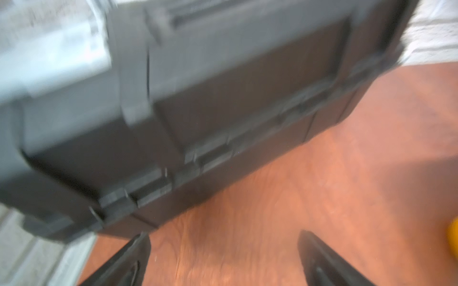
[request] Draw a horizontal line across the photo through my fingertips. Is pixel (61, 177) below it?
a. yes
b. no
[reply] b.
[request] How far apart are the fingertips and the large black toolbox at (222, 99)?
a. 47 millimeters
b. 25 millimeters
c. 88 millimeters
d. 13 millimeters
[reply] c.
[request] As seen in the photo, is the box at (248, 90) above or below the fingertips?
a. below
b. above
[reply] b.
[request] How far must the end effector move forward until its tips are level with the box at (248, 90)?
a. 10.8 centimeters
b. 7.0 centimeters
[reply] b.
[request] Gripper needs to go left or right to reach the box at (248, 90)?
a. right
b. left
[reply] a.
